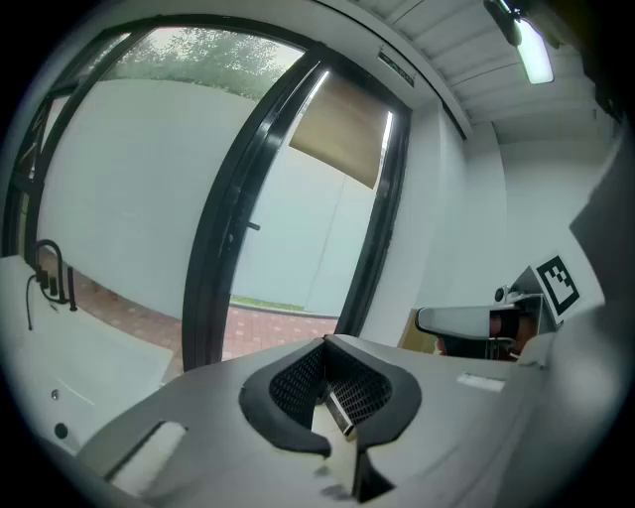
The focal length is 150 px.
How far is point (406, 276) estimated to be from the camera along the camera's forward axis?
2.610ft

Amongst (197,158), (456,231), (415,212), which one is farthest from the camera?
(415,212)

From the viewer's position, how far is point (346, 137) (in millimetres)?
755

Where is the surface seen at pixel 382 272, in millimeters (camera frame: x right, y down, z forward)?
(389, 109, 899)

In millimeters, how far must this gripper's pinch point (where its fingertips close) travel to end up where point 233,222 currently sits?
598

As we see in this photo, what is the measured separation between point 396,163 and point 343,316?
3.601 feet

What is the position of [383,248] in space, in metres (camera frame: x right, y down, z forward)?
(0.394, -0.041, 0.898)

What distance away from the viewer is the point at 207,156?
0.45m

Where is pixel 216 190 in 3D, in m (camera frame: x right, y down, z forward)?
(-0.394, -0.244, 0.476)

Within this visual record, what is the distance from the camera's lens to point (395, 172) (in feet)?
2.87

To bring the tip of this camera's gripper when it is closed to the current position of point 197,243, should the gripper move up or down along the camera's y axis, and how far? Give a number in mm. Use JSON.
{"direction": "up", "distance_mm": 97}

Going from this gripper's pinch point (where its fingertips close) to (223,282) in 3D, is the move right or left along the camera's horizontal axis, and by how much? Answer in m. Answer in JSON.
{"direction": "left", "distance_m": 0.418}

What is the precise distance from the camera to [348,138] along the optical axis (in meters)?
0.76

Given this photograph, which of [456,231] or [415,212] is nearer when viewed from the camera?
[456,231]

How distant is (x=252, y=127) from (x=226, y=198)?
323 millimetres

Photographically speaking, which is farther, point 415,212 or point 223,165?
point 415,212

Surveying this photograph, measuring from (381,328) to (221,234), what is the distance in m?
0.99

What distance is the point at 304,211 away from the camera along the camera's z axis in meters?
0.76

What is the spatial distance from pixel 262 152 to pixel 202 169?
258 millimetres

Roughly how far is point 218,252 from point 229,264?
0.07 meters

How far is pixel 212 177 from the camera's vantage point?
46.7cm

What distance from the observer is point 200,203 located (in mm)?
469

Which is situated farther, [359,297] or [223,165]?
[359,297]

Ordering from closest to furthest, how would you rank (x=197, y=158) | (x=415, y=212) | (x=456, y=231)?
(x=197, y=158) < (x=456, y=231) < (x=415, y=212)

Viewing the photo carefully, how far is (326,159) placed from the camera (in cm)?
73.8

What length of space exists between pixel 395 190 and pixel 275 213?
30.16 inches

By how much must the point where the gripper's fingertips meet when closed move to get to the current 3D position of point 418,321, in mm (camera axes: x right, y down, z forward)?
(97, 19, 27)
